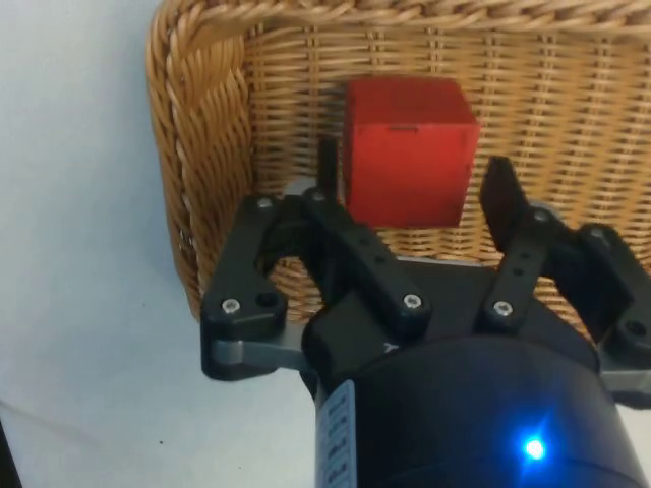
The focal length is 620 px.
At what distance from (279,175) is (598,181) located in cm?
16.3

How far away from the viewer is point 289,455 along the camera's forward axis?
0.494 metres

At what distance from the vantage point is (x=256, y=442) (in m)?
0.483

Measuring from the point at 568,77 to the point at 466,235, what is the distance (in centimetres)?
9.5

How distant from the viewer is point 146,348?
0.419 metres

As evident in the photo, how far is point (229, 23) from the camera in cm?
23.1

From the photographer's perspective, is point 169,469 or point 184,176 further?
point 169,469

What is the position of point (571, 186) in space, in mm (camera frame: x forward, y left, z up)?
(319, -125, 35)

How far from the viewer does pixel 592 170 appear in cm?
31.3

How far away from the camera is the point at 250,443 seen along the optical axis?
48.4cm

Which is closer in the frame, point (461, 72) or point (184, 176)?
point (184, 176)

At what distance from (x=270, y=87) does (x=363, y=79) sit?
0.143ft

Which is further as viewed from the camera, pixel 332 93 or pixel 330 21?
pixel 332 93

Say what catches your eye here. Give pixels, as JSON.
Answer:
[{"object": "red block", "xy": [407, 151]}]

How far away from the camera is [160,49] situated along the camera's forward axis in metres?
0.224

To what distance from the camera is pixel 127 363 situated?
42.8 cm

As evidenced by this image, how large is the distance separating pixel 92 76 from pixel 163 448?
0.996 feet

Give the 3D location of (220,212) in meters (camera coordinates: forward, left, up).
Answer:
(0.296, 0.052, 0.020)
